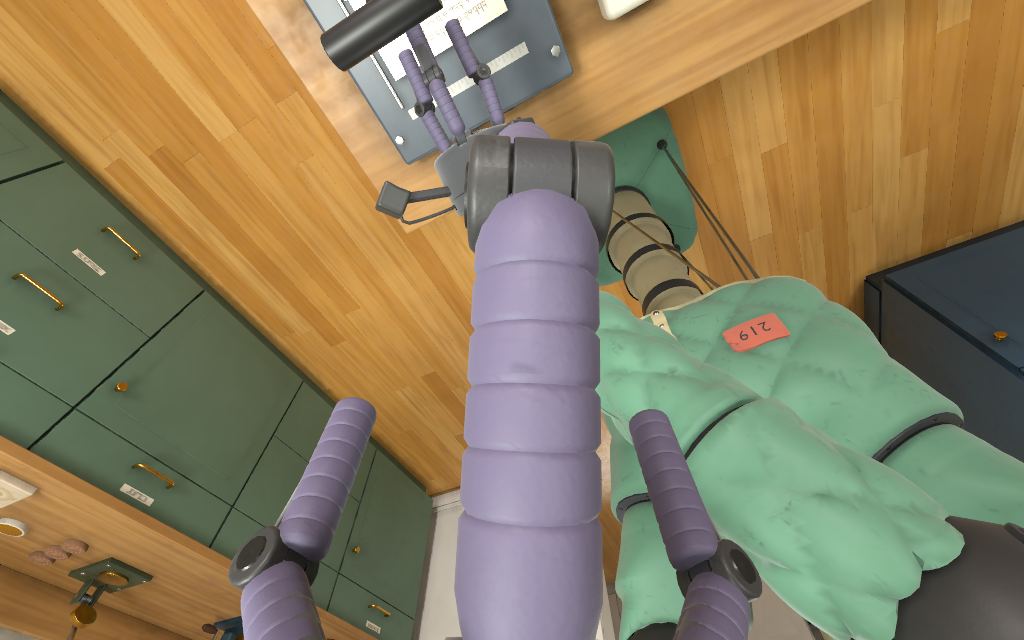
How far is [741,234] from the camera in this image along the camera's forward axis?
1.582 meters

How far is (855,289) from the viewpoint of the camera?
1.725 metres

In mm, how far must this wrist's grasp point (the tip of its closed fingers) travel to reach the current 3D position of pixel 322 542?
70

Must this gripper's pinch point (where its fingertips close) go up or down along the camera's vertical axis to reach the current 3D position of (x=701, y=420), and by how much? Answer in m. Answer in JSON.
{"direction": "down", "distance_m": 0.044}

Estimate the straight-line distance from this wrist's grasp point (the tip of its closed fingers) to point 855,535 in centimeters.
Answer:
17.2

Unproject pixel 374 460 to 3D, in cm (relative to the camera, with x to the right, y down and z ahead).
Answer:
(-67.8, 69.3, 209.5)

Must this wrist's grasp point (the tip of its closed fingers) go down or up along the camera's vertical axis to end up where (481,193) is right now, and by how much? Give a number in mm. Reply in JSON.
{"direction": "up", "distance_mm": 22}

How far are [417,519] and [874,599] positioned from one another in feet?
7.686

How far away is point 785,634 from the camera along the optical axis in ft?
8.408

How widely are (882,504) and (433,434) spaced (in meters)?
2.196

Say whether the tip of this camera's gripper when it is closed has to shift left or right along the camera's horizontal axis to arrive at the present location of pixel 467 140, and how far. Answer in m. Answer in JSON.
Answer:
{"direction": "left", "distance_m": 0.037}

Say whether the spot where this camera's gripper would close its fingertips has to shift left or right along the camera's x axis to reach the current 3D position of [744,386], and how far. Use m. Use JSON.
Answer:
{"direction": "right", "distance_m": 0.134}

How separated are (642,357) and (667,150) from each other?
106.2 centimetres

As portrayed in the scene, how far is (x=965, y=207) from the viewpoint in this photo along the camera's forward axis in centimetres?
152.5

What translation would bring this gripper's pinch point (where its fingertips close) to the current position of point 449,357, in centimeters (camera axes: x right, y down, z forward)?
(-28.3, 16.1, 179.7)

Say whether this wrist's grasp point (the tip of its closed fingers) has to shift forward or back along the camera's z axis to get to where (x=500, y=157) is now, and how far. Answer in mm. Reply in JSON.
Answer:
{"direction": "back", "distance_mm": 86}

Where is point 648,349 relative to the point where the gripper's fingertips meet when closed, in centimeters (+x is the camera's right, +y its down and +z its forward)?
(8.9, 1.0, 14.5)

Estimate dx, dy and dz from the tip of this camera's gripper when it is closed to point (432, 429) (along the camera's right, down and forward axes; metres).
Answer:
(-0.414, 0.562, 2.085)

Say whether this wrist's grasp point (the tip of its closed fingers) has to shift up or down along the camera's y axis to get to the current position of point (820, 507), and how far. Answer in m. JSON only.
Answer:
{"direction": "down", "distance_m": 0.074}

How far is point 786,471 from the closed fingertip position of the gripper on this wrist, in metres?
0.158
